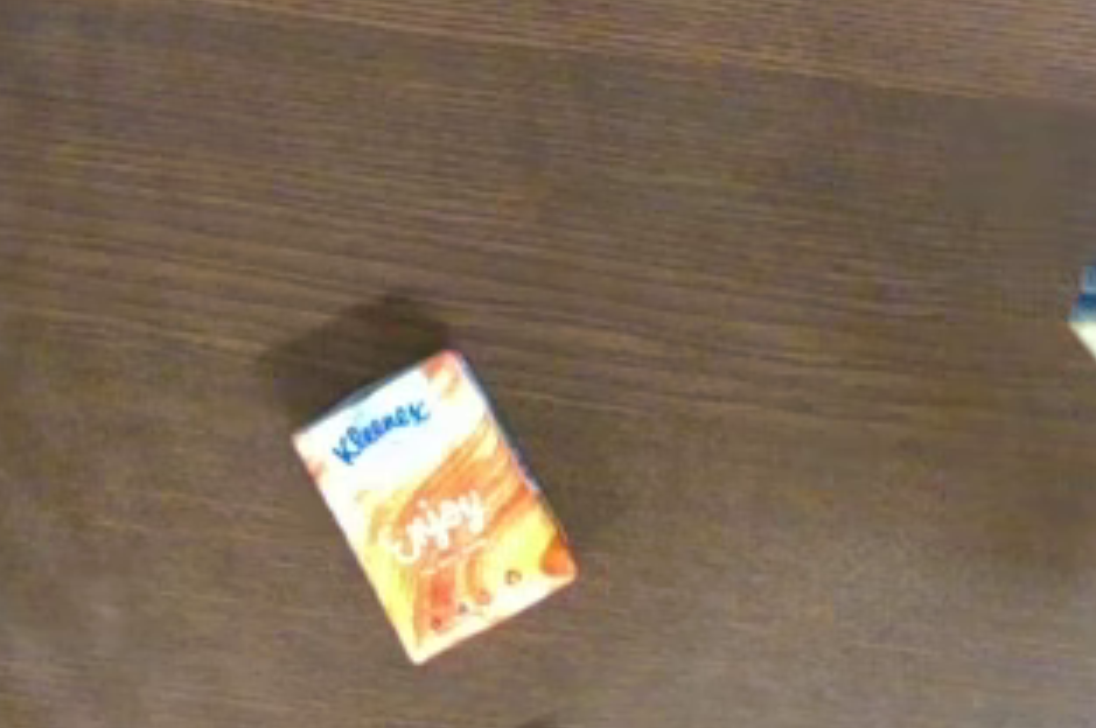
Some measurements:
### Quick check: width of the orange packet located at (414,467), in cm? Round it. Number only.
5

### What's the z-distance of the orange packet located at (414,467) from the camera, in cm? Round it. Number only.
32

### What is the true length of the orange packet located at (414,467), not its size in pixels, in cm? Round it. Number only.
8

